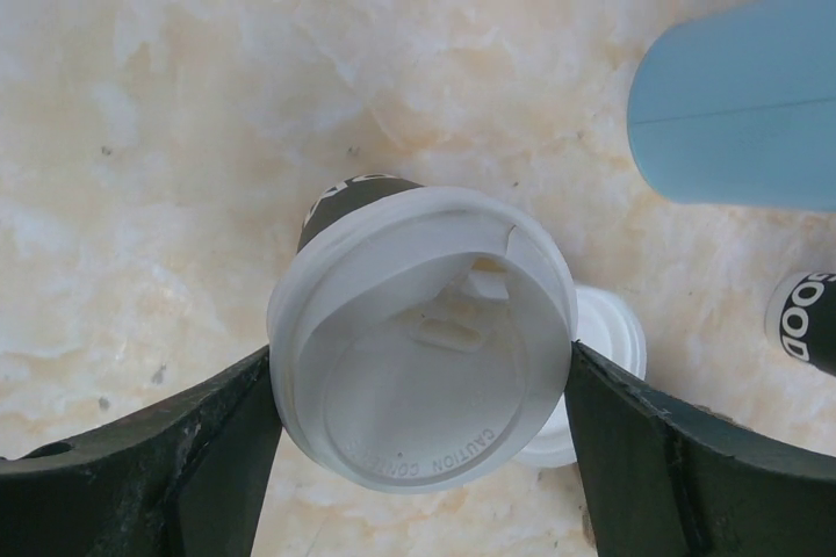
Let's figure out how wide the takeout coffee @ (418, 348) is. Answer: 8 cm or so.
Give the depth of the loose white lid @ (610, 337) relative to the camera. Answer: Maybe 26 cm.
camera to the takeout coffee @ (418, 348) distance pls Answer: Around 12 cm.
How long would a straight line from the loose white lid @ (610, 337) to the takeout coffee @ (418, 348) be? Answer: roughly 17 cm
